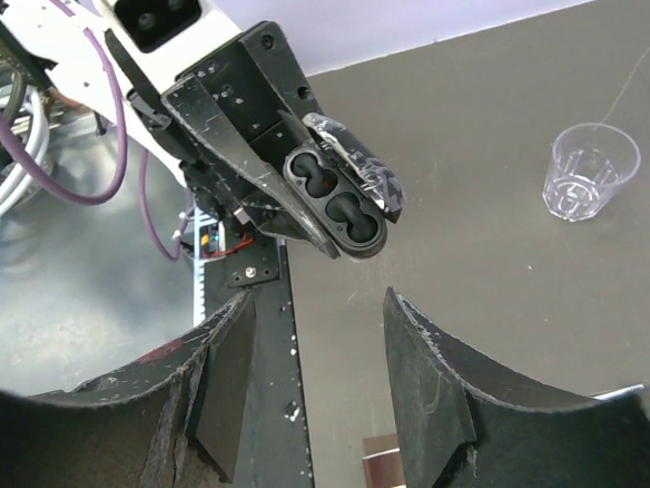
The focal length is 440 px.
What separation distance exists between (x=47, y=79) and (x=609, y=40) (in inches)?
29.55

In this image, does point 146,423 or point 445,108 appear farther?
point 445,108

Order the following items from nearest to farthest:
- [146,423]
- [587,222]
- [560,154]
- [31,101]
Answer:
[146,423] < [560,154] < [587,222] < [31,101]

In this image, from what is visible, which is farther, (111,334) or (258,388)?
(111,334)

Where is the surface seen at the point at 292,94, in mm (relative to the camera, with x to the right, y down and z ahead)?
(-18, -81, 235)

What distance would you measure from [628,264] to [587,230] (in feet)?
0.19

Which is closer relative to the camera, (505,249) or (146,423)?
(146,423)

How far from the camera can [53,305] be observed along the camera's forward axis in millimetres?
611

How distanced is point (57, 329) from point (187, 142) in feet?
1.27

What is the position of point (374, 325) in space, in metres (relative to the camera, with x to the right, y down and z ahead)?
(0.058, 0.096, 0.511)

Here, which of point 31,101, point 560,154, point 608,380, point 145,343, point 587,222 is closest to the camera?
point 608,380

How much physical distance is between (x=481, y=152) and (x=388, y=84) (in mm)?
189

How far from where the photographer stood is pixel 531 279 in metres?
0.50

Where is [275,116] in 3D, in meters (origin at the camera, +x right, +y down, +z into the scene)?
(-0.029, -0.076, 0.260)

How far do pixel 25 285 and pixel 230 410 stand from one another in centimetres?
67.4

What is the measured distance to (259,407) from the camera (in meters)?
0.49

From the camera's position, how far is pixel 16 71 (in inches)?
27.79

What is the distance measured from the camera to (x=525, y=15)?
2.402 feet

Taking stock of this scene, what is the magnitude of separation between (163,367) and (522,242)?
51.1cm

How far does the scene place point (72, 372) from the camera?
1.832 feet

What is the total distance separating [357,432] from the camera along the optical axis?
1.519 ft

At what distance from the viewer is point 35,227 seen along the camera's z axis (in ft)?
2.25

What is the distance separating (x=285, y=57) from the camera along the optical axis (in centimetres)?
23.4
